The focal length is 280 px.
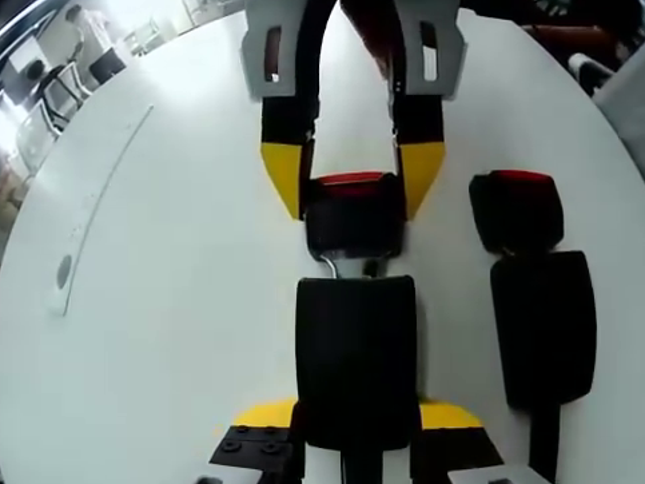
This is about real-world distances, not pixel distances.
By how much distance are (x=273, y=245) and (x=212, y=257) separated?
0.135ft

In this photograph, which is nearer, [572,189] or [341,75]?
[572,189]

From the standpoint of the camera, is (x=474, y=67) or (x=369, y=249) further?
(x=474, y=67)

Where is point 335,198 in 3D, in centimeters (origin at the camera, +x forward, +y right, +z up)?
(14.1, 0.7, 2.2)

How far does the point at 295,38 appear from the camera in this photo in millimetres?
103

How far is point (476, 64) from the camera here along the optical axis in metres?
0.221

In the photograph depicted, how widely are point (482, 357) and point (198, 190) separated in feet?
0.704

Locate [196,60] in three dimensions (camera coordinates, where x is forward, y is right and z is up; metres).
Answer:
(0.350, -0.205, 0.287)

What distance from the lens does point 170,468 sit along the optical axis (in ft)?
0.369

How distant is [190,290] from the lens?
16.2cm

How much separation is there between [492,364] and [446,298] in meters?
0.041

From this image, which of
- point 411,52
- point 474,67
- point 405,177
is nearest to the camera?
point 411,52

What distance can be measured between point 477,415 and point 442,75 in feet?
0.516

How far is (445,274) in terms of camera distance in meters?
0.135

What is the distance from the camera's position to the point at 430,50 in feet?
0.325

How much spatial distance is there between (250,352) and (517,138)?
0.233 meters

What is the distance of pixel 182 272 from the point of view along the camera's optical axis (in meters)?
0.169

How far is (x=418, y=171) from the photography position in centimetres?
12.6

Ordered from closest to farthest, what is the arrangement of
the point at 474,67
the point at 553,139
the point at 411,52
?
1. the point at 411,52
2. the point at 553,139
3. the point at 474,67

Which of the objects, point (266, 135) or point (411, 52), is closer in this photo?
point (411, 52)

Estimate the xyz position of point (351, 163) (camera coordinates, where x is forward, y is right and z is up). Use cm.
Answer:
(18.0, 1.8, 5.1)

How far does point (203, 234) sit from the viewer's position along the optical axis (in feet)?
0.586
